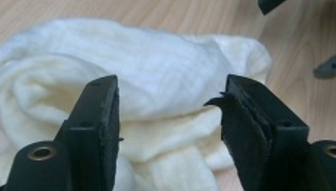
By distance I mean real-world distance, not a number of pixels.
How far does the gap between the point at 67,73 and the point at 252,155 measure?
10.4 centimetres

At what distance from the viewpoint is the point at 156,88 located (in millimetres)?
173

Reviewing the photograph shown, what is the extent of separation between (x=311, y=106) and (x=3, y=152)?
0.208 metres

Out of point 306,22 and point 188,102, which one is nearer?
point 188,102

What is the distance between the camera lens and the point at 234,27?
26.0cm

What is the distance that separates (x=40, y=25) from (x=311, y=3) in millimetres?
235

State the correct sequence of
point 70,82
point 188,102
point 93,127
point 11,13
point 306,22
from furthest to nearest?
1. point 306,22
2. point 11,13
3. point 188,102
4. point 70,82
5. point 93,127

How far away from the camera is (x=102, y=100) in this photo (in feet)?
0.293

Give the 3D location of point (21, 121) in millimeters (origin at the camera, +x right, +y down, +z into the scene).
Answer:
(-74, 13, 155)

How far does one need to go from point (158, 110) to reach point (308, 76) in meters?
0.138

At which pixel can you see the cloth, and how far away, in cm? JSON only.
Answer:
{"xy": [132, 63], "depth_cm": 18.0}

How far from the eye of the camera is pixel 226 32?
0.255 meters

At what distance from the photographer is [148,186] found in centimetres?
16.8

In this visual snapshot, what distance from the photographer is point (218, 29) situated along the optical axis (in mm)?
256

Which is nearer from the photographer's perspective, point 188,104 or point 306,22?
point 188,104

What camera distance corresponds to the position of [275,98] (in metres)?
0.090

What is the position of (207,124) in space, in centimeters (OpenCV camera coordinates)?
(2.2, 1.7, 18.4)

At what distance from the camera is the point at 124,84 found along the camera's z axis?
0.565 feet
